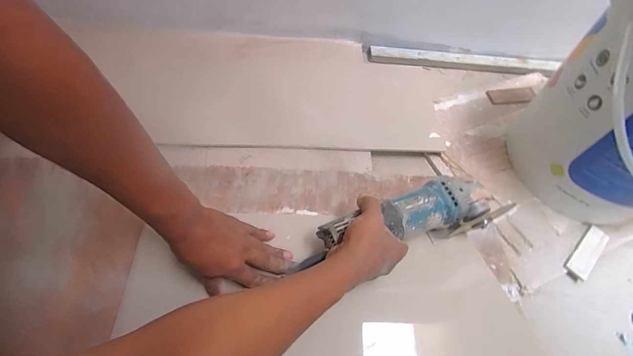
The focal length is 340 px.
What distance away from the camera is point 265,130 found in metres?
0.63

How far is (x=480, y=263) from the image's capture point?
2.27 metres

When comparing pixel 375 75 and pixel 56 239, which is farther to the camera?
pixel 375 75

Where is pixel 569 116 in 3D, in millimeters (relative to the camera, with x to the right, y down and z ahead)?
(463, -112, 627)

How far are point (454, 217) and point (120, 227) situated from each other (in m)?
0.48

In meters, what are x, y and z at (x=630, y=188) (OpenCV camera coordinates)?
(0.442, 0.015, 0.482)

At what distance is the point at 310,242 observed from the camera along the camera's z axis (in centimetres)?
50.1

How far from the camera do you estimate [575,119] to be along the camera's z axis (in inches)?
24.43

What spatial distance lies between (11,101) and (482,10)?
2.491 feet

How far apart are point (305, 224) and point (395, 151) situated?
23.4 cm

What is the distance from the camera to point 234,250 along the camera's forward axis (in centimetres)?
40.9

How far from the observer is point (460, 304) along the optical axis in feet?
7.43

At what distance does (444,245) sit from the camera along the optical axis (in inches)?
95.20

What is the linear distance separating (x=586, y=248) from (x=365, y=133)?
1.342ft

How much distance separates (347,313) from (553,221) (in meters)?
2.22

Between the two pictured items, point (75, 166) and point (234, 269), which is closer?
point (75, 166)

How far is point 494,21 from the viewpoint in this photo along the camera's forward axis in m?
0.71

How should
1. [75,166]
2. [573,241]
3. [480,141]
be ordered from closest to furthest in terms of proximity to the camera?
[75,166] → [573,241] → [480,141]

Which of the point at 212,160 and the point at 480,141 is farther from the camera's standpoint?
the point at 480,141

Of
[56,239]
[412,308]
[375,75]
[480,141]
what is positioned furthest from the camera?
[412,308]

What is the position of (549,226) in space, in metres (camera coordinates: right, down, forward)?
(0.390, 0.081, 0.573)

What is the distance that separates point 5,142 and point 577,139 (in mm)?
981

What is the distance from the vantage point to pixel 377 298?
99.16 inches
